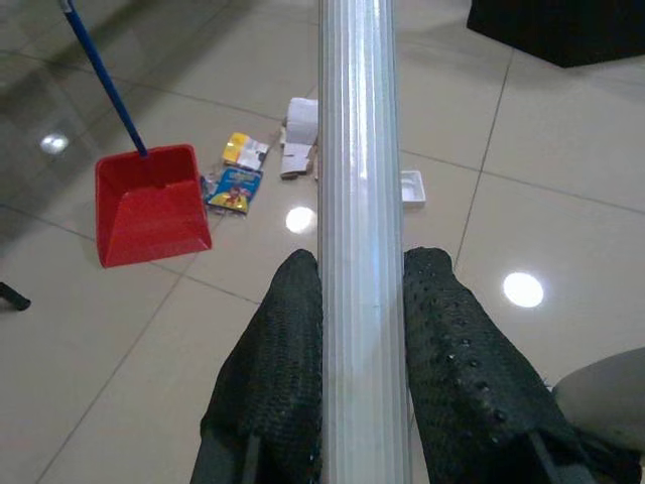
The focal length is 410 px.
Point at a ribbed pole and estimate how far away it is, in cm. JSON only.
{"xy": [366, 446], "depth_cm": 7.5}
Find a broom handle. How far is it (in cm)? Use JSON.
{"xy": [73, 17], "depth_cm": 72.7}
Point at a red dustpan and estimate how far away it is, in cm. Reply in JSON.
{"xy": [166, 221], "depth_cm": 101.5}
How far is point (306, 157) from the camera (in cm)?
111.9
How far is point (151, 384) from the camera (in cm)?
80.6
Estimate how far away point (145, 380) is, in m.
0.811
